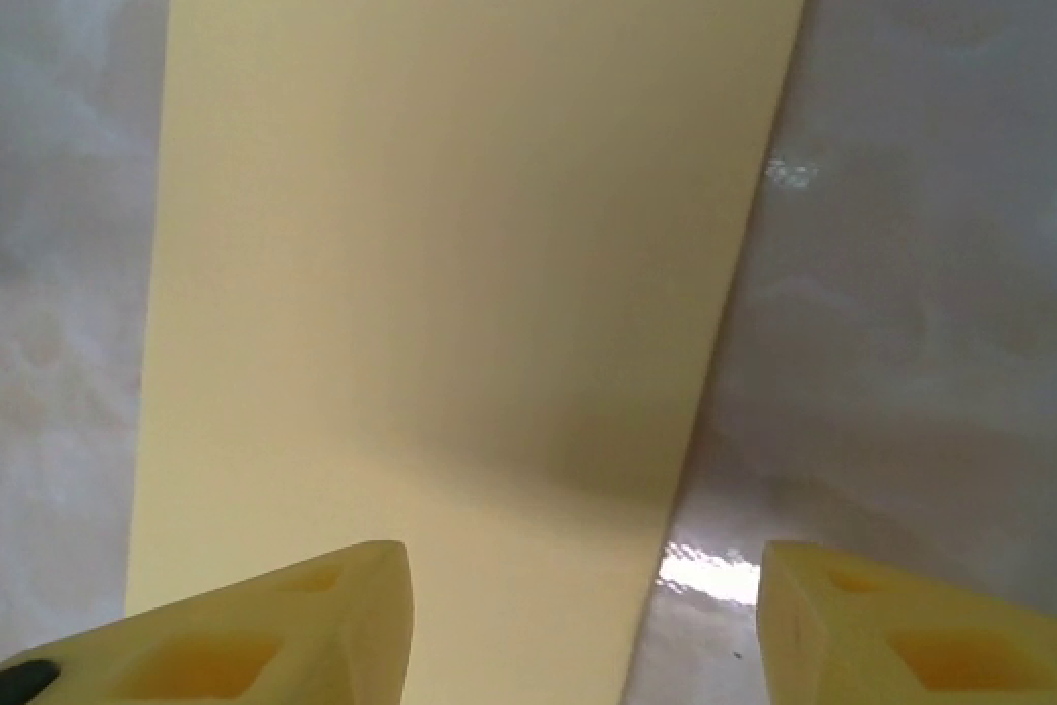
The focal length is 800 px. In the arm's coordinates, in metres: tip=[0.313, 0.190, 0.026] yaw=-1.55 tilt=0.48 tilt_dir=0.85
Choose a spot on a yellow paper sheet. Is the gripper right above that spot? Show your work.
Yellow paper sheet: pixel (484, 15)
Spot straight below the gripper: (629, 520)
Gap right in the image ≈ -0.020 m
Gap up in the image ≈ 0.067 m
Image right, in the arm's axes = (cos(yaw), sin(yaw)) = (cos(-1.55), sin(-1.55)) = (0.021, -1.000)
Image up, in the arm's axes = (-sin(yaw), cos(yaw)) = (1.000, 0.021)
Move = gap right × image right + gap up × image up = -0.020 × (0.021, -1.000) + 0.067 × (1.000, 0.021) = (0.067, 0.021) m
New position = tip + move = (0.313, 0.190) + (0.067, 0.021) = (0.380, 0.211) m
Distance to move = √(0.067² + 0.021²) = 0.070 m
Lined up (within 0.02 m)? 0.070 ≥ 0.02, so no
